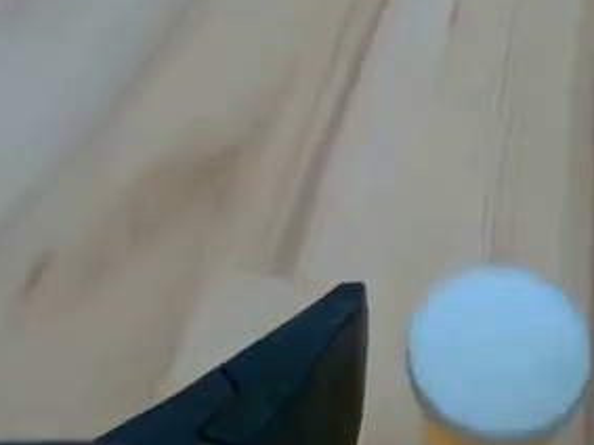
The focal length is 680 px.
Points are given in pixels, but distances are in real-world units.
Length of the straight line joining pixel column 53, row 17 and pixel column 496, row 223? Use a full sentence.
The distance separating pixel column 53, row 17 and pixel column 496, row 223 is roughly 18.1 centimeters.
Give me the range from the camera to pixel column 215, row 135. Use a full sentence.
In this image, the depth of pixel column 215, row 135 is roughly 21.6 centimeters.
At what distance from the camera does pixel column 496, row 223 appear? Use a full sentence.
Seen from the camera, pixel column 496, row 223 lies at a depth of 17.9 centimeters.
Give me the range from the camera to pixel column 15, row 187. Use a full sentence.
Looking through the camera, pixel column 15, row 187 is about 21.6 centimeters away.
